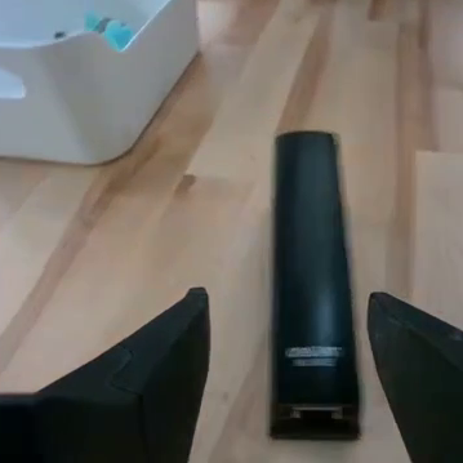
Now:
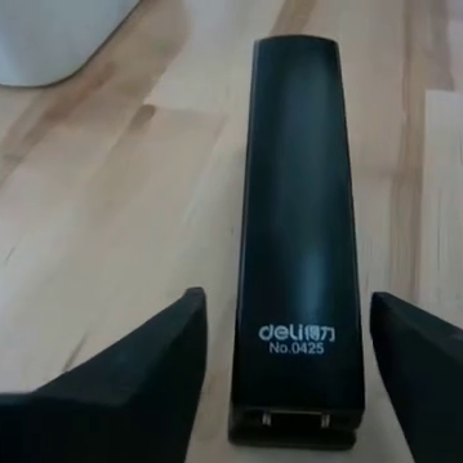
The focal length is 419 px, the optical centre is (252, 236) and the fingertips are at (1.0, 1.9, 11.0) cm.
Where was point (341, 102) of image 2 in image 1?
[339, 179]
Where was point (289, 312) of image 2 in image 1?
[308, 337]
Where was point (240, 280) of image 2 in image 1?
[271, 316]
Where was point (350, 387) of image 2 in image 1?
[353, 387]
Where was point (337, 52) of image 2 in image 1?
[335, 139]
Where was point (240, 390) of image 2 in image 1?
[275, 392]
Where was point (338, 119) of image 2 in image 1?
[338, 194]
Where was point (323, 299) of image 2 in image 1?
[333, 327]
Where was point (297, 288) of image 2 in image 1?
[313, 319]
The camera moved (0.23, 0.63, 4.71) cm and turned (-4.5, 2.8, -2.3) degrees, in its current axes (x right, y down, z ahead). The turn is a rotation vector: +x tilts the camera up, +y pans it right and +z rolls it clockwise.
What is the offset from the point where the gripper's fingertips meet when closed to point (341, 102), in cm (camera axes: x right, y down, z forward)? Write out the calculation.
Match in image 1: (339, 179)
Lens distortion: small
Without the rotation = (339, 179) rotated by (4.5, -2.8, 2.3) degrees = (322, 149)
Disparity in y = 149 - 102 = 47 px
Pixels from centre = 149 - 236 = -87 px
Depth = (focal length · move down - pixels from centre · move ahead) / disparity = (419 · 0.63 - (-87) · 4.71) / 47 = (263.97 - (-409.77)) / 47 = 673.74 / 47 = 14.3 cm
Right of the camera = (x - centre x) · depth / focal length = (341 - 252) · 14.3 / 419 = 3.0 cm
Down from the camera = (y - centre y) · depth / focal length = (102 - 236) · 14.3 / 419 = -4.6 cm
From the fingertips = (right, down, depth) - fingertips = (3.0, -4.6, 14.3) - (1.0, 1.9, 11.0) = (2.0, -6.5, 3.3) cm
Would the fingertips close on that exact spot? no
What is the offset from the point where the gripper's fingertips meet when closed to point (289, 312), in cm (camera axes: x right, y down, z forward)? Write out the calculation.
Match in image 1: (308, 337)
Lens distortion: small
Without the rotation = (308, 337) rotated by (4.5, -2.8, 2.3) degrees = (283, 304)
Disparity in y = 304 - 312 = -8 px, too small to triangulate
Depth ≈ 9.8 cm
Right of the camera = (x - centre x) · depth / focal length = (289 - 252) · 9.8 / 419 = 0.9 cm
Down from the camera = (y - centre y) · depth / focal length = (312 - 236) · 9.8 / 419 = 1.8 cm
From the fingertips = (right, down, depth) - fingertips = (0.9, 1.8, 9.8) - (1.0, 1.9, 11.0) = (-0.1, -0.1, -1.2) cm
Would the fingertips close on that exact spot? yes
